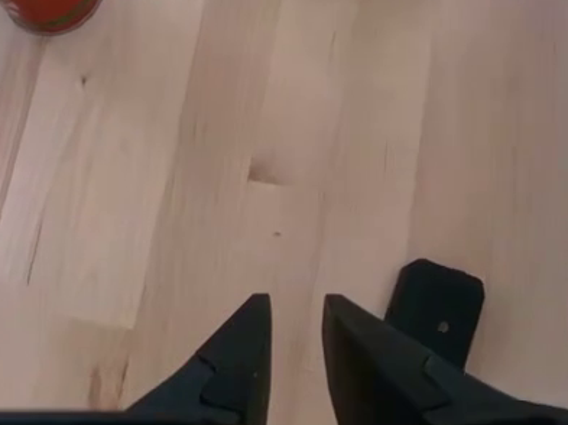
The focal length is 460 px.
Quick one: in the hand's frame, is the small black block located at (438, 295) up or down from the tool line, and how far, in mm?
You'd move 52 millimetres down.
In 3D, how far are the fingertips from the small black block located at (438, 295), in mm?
Estimated at 152 millimetres.
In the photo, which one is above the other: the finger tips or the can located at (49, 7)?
In the photo, the can located at (49, 7) is above the finger tips.
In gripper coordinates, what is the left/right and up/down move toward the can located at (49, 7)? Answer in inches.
It's 5.3 inches to the left and 3.6 inches up in the gripper's frame.
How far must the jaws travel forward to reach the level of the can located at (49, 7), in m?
That'd be 0.211 metres.
